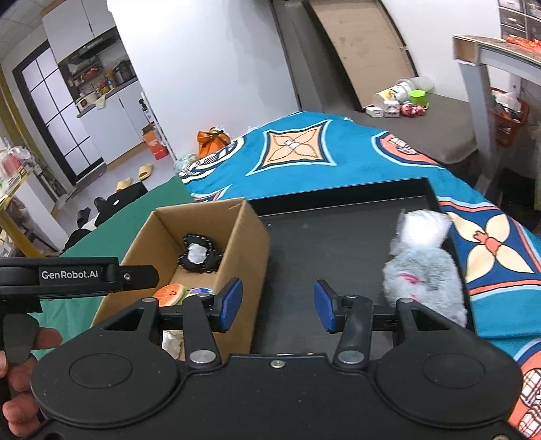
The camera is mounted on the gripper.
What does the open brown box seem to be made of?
Cardboard
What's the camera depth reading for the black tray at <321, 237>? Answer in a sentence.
The black tray at <321, 237> is at a depth of 13.4 inches.
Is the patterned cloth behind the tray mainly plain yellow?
No, the cloth is mainly bright blue, with orange and white patterns.
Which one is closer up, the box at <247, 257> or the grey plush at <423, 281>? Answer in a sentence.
Between the box at <247, 257> and the grey plush at <423, 281>, the one that comes first in depth is the grey plush.
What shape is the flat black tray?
The black tray is rectangular with a low raised rim.
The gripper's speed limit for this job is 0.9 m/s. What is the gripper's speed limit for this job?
0.9 m/s
